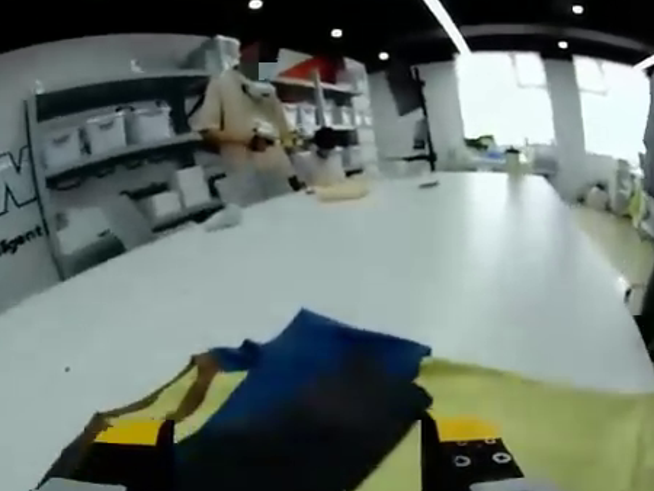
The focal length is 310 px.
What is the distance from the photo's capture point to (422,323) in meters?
0.30

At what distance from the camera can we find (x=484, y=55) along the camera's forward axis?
4.25m

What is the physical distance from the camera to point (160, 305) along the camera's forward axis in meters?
0.42

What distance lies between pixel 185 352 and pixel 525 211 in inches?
32.42

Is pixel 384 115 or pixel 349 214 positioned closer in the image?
pixel 349 214

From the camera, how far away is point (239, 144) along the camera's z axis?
140.1 cm

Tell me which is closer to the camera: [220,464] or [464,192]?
[220,464]

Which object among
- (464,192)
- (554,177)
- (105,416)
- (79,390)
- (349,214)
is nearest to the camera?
(105,416)

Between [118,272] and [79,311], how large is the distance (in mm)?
226

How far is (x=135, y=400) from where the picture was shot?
0.727 ft

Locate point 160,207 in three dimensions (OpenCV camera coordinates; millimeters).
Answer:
(-1215, -312, 2037)

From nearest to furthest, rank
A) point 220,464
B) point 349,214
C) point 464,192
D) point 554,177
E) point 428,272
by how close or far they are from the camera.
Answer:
point 220,464 < point 428,272 < point 349,214 < point 464,192 < point 554,177

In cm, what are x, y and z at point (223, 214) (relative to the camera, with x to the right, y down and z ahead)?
(-32.3, -10.2, 92.8)

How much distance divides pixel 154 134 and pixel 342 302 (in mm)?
2109

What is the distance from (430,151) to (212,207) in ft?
5.47

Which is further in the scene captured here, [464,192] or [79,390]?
[464,192]

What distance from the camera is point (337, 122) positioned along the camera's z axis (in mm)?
3849

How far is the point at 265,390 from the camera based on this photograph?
0.22 m

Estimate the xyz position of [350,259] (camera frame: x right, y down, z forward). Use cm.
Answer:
(4.0, 2.3, 51.4)

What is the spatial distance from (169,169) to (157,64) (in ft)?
3.64

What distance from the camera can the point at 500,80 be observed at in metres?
4.27

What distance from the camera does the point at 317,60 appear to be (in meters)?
4.21

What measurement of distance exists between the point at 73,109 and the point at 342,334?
8.613 feet
